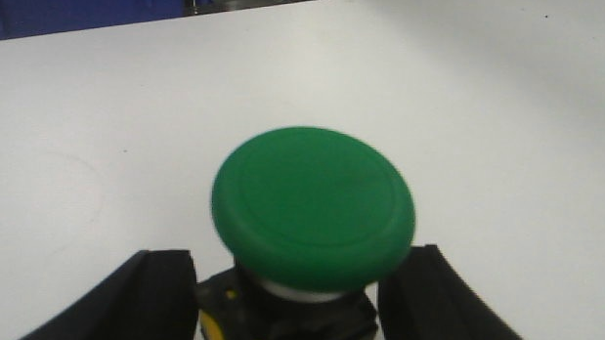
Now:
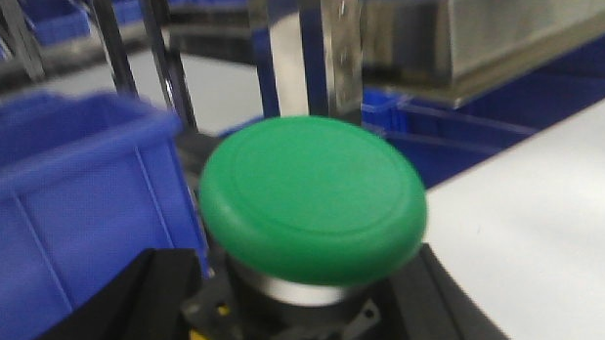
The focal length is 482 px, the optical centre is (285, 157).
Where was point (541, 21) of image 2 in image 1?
out of view
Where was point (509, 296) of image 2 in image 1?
[588, 78]
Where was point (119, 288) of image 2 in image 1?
on the gripper
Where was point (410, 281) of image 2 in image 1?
on the gripper
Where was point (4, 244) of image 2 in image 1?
out of view
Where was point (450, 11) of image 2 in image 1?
out of view
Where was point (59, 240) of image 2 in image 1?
out of view
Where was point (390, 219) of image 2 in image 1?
moved
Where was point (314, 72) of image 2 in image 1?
out of view
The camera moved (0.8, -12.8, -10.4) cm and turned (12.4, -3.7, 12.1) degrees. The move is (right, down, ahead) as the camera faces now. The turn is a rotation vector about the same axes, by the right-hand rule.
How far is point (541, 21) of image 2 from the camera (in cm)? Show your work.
Same point in image 1: out of view, so can't triangulate
Estimated depth: about 51.7 cm
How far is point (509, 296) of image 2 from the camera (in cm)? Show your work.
Same point in image 1: (588, 78)
Lens distortion: small
Corrected for the turn = (588, 78) rotated by (-12.4, 3.7, -12.1) degrees = (611, 115)
Parallax in y = 115 - 296 = -181 px
Pixels from centre = 115 - 157 = -42 px
Depth = (focal length * move down - pixels from centre * move ahead) / parallax = (482 * (-12.8) - (-42) * (-10.4)) / (-181) = (-6169.6 - 436.8) / (-181) = -6606.4 / (-181) = 36.5 cm
